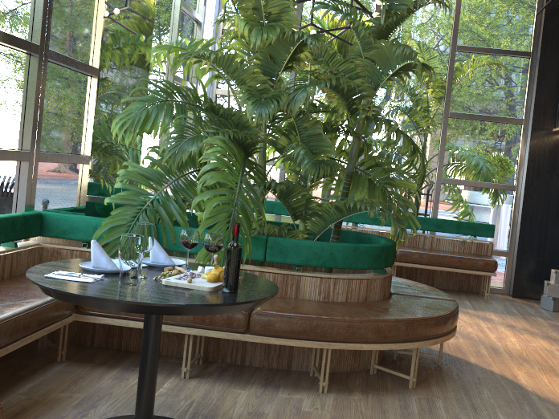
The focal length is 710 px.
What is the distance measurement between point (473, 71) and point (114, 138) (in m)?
5.28

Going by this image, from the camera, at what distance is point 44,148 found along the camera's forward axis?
4.86 metres

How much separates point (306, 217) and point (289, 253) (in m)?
0.61

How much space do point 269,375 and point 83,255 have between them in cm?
145

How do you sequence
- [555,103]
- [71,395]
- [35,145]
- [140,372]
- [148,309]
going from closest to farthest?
[148,309] < [140,372] < [71,395] < [35,145] < [555,103]

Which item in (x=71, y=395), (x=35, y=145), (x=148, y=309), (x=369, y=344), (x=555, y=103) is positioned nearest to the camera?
(x=148, y=309)

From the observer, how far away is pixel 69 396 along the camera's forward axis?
3.81 metres

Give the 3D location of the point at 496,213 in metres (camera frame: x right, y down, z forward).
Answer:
(2.67, 0.04, 8.61)

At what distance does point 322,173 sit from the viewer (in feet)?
14.9

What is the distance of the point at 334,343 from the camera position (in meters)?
4.13

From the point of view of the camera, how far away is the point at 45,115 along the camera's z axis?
191 inches

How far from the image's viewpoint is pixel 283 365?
4.62m

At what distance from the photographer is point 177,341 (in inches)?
185

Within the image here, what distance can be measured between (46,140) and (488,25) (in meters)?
5.77

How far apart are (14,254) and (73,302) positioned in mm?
1837

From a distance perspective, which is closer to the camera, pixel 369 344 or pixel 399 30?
pixel 369 344

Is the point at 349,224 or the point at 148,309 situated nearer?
the point at 148,309

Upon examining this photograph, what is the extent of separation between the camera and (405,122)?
8704 mm

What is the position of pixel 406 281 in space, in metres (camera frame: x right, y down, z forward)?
(1.03, 0.58, 5.75)

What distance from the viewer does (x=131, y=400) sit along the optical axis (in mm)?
3835

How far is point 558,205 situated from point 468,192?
106 cm

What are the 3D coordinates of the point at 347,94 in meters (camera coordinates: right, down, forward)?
(0.48, -0.81, 5.00)
